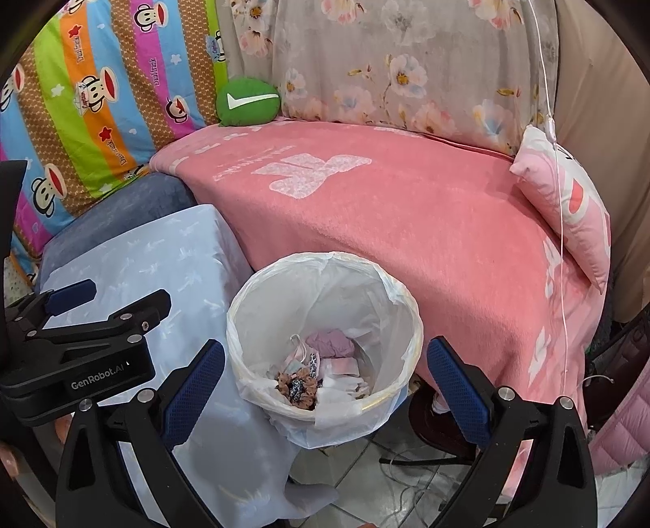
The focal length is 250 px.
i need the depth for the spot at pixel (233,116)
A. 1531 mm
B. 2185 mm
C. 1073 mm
C
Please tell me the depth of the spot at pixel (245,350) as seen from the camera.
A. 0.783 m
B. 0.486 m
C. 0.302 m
C
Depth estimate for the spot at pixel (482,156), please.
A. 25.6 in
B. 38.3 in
A
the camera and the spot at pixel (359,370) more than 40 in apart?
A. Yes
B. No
B
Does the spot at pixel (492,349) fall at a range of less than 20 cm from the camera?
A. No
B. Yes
A
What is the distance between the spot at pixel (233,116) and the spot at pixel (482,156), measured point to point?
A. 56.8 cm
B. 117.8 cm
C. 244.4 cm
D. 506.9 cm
B
